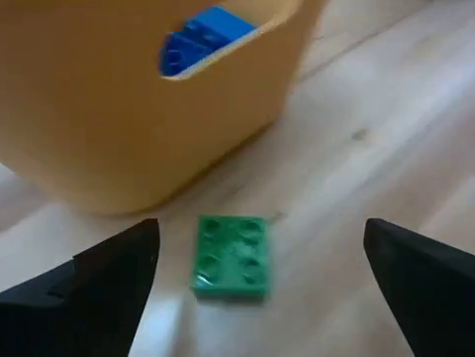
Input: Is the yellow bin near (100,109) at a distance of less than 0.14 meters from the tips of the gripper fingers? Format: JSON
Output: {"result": true}
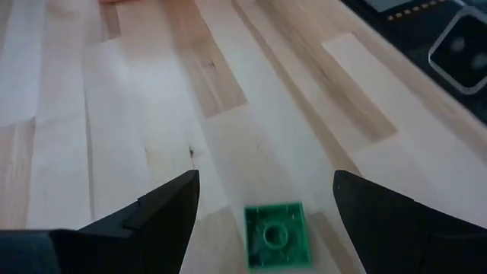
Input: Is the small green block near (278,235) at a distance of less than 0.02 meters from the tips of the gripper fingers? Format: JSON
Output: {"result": false}
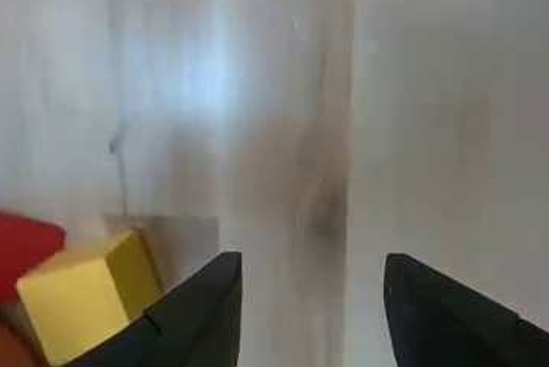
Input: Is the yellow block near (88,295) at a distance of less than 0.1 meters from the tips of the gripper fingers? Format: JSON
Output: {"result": true}
